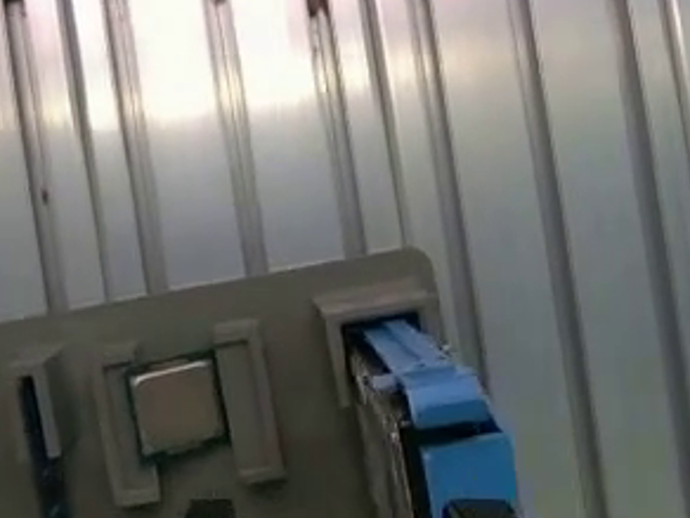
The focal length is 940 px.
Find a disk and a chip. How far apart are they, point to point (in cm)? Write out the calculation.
Disk: at (435, 429), depth: about 21.3 cm
Chip: at (173, 408), depth: about 35.2 cm
Offset in the image plane: about 8.1 cm
Depth offset = 35.2 - 21.3 = 13.9 cm
Total distance = sqrt(offset in the image plane^2 + depth offset^2) = sqrt(8.1^2 + 13.9^2) = 16.1 cm
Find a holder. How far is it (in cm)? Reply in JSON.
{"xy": [8, 509], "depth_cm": 35.9}
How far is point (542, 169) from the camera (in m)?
0.379
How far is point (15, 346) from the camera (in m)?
0.360
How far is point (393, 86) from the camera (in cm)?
37.5
